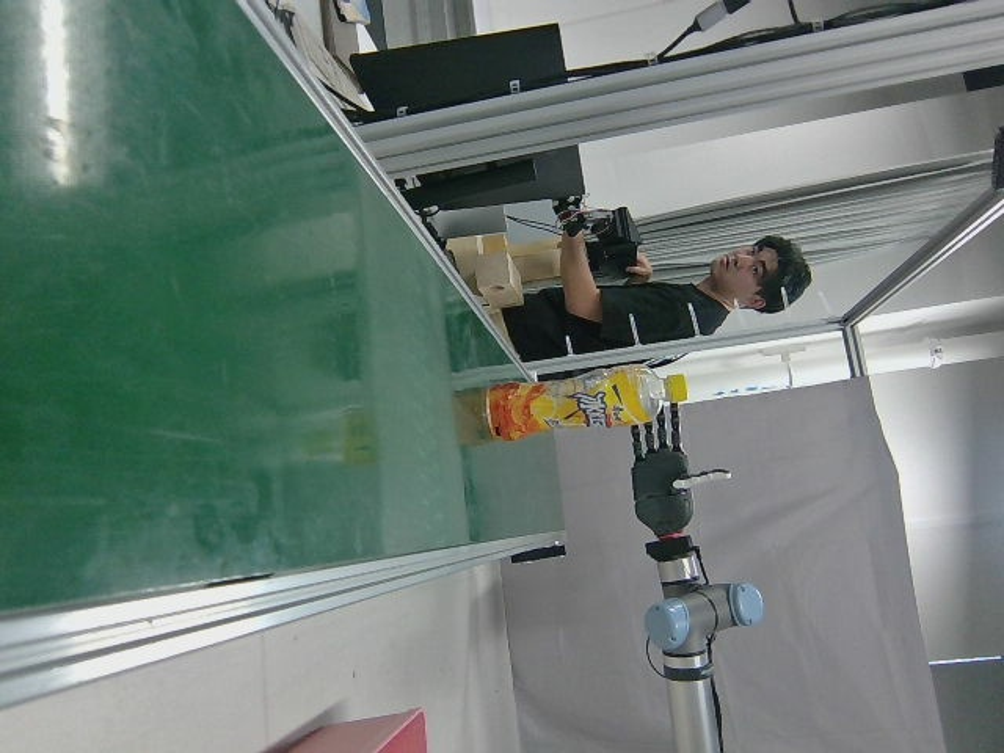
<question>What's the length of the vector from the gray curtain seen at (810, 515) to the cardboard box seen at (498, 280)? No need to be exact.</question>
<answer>0.97 meters</answer>
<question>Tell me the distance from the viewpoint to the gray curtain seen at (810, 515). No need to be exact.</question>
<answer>1.64 meters</answer>
